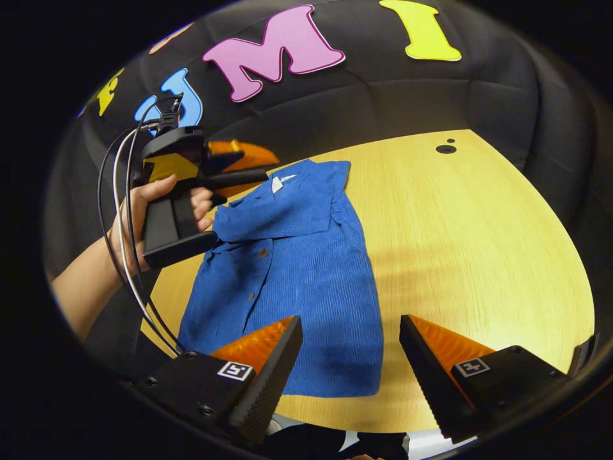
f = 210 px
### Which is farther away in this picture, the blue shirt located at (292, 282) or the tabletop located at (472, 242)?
the blue shirt

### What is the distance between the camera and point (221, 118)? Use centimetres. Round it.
54 centimetres

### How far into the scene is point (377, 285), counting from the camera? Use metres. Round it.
0.25 metres

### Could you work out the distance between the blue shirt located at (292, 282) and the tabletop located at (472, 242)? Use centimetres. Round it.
28 centimetres

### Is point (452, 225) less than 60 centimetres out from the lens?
yes

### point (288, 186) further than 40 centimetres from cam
yes

